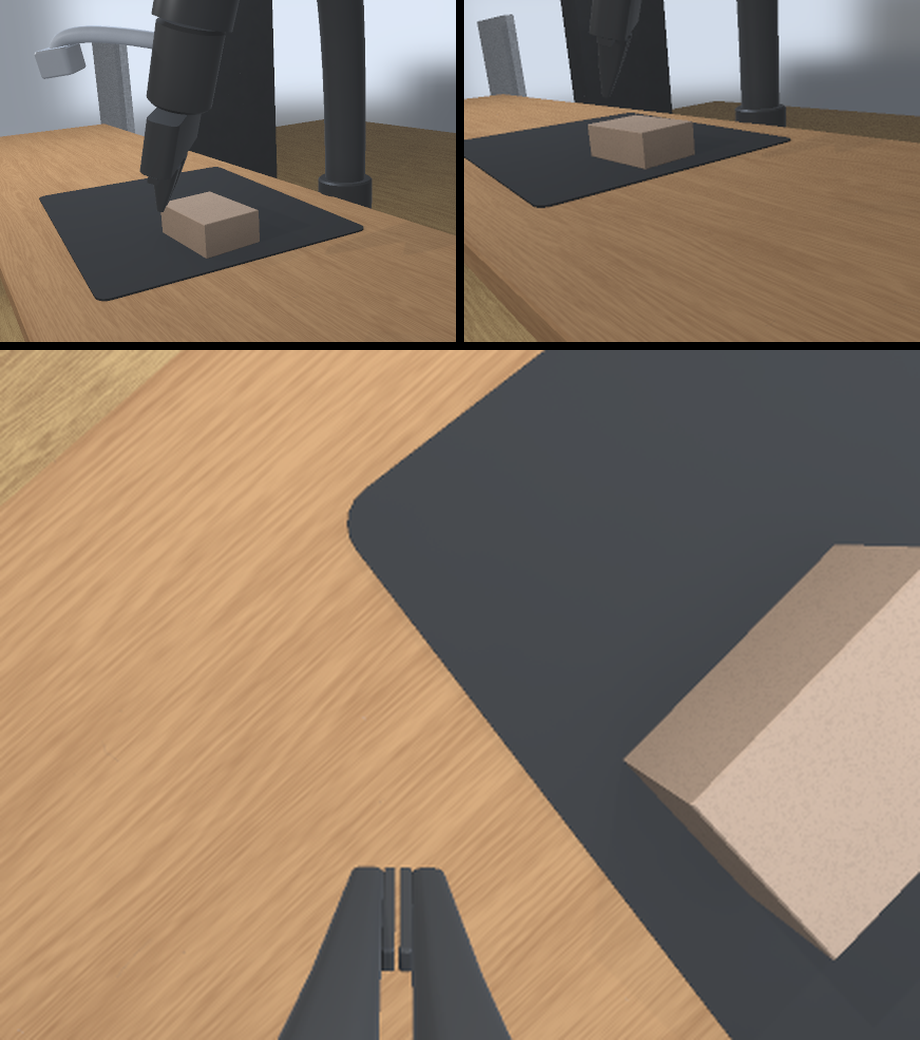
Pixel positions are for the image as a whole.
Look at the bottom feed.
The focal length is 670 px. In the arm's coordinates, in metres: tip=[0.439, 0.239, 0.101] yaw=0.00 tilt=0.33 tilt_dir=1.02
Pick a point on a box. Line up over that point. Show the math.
Box: pixel (848, 737)
Going straight down, the gripper lands at: (348, 730)
Offset right in the picture ≈ 0.156 m
Offset up in the picture ≈ 0.007 m
Picture right, in the arm's axes = (cos(yaw), sin(yaw)) = (cos(0.00), sin(0.00)) = (1.000, 0.000)
Picture up, in the arm's axes = (-sin(yaw), cos(yaw)) = (0.000, 1.000)
Move = offset right × picture right + offset up × picture up = 0.156 × (1.000, 0.000) + 0.007 × (0.000, 1.000) = (0.156, 0.007) m
Target = tip + move = (0.439, 0.239) + (0.156, 0.007) = (0.595, 0.246) m
Length of the move = √(0.156² + 0.007²) = 0.156 m
Lined up before the move (within 0.02 m)? 0.156 ≥ 0.02, so no
